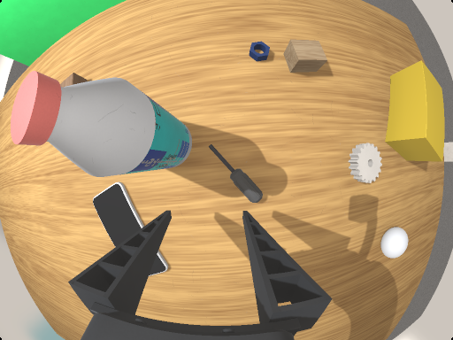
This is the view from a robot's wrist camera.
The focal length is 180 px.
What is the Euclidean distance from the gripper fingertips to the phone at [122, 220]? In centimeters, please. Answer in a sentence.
The distance separating the phone at [122, 220] from the fingertips is 14.8 cm.
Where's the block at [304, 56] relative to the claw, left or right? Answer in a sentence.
The side of the gripper that the block at [304, 56] is on is the right.
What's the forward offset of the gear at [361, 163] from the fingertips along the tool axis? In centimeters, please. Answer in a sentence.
Looking down the gripper's axis, the fingertips are behind the gear at [361, 163] by 4.1 cm.
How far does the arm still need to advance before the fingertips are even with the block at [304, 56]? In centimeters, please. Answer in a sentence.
Counting only the direction the gripper points, the block at [304, 56] is ahead of the jaw tips by 5.5 cm.
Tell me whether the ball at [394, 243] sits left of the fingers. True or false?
False
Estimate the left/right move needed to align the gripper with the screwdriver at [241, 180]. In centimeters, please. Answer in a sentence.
Measured sideways from the fingers, the position of the screwdriver at [241, 180] is 3.7 cm right.
